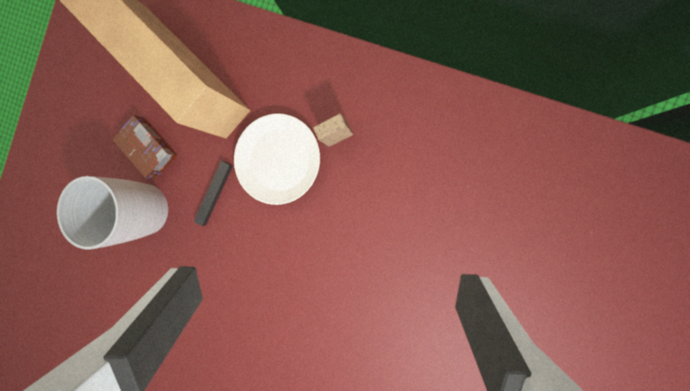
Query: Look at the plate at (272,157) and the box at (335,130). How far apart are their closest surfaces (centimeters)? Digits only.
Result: 1
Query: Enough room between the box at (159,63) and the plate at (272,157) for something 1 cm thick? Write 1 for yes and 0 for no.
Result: 1
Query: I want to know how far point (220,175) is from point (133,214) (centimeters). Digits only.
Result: 13
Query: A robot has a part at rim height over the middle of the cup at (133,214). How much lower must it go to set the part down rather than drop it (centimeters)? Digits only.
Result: 10
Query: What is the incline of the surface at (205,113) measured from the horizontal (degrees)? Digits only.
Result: 90
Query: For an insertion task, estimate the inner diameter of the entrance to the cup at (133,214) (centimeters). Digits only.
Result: 9
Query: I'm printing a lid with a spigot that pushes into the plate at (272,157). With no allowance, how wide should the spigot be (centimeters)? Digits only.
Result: 13
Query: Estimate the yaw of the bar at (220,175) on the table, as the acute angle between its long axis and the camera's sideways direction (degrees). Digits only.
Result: 63
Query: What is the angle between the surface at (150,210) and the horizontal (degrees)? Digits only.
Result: 85
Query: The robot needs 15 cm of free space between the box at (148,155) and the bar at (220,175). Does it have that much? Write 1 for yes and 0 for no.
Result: 0
